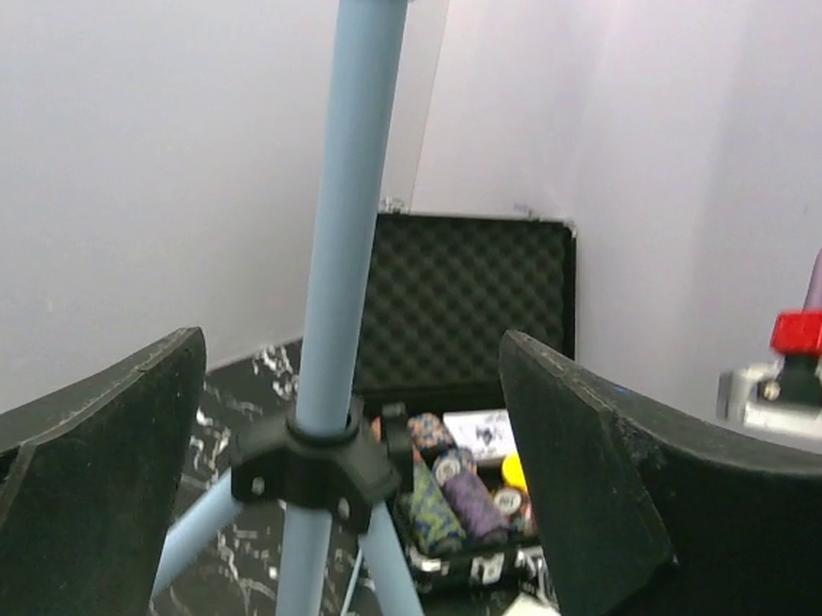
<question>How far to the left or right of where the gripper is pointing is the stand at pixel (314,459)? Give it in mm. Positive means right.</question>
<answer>-13</answer>
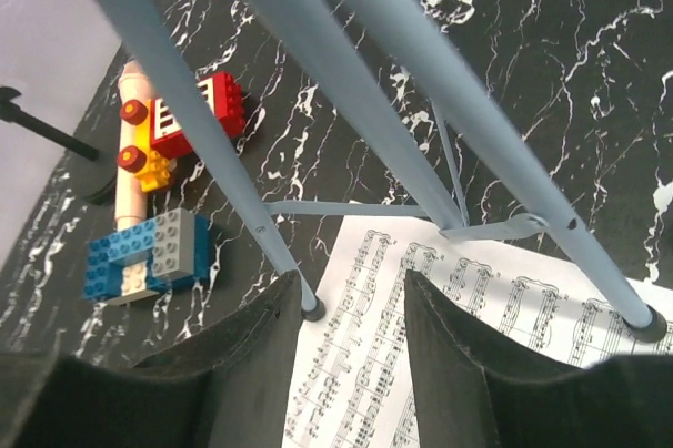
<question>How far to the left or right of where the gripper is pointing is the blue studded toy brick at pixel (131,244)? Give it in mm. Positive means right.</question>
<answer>-220</answer>
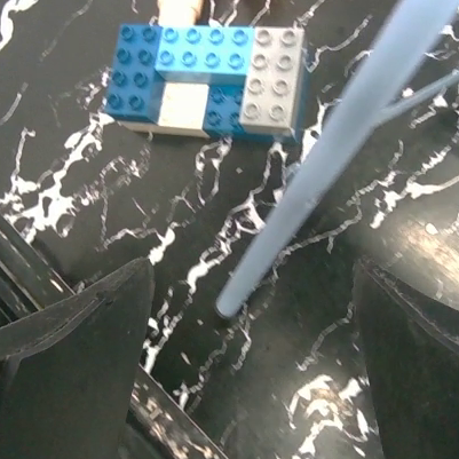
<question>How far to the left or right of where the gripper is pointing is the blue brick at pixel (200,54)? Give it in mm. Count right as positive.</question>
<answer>-34</answer>
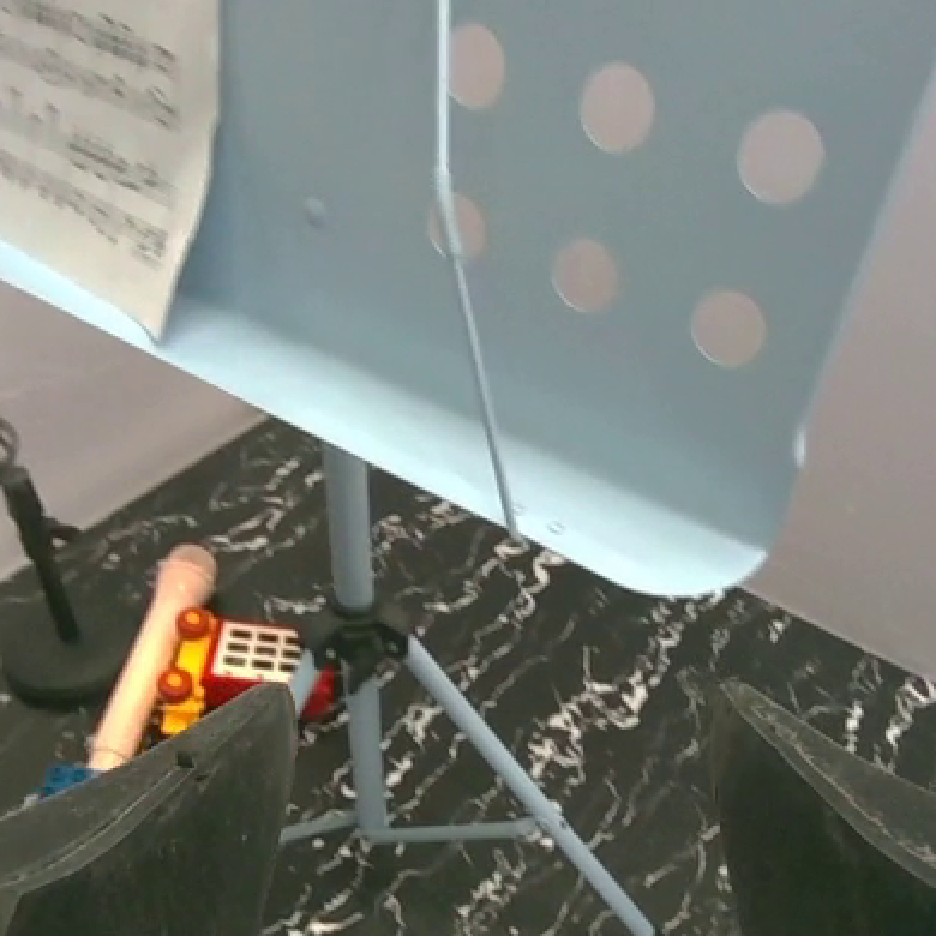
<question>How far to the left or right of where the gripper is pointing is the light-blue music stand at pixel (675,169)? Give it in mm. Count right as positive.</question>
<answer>42</answer>
